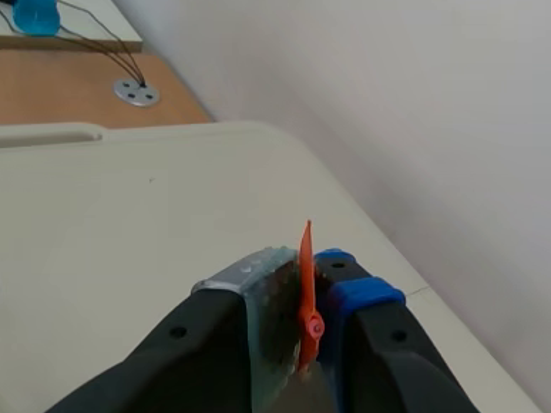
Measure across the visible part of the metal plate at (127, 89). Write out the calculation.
Actual size ≈ 7.4 cm
Opposite edges: (114, 86), (158, 100)
Size in the image = √((158 − 114)² + (100 − 86)²) = 46 px
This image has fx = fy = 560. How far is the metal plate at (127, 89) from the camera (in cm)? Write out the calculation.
Depth = focal length × actual size ÷ size in the image = 560 × 7.4 ÷ 46 = 90.1 cm
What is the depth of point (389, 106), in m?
0.72
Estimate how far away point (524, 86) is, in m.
0.59
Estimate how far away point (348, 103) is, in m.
0.76
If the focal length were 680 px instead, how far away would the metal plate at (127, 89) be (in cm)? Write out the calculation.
Depth = focal length × actual size ÷ size in the image = 680 × 7.4 ÷ 46 = 109.4 cm
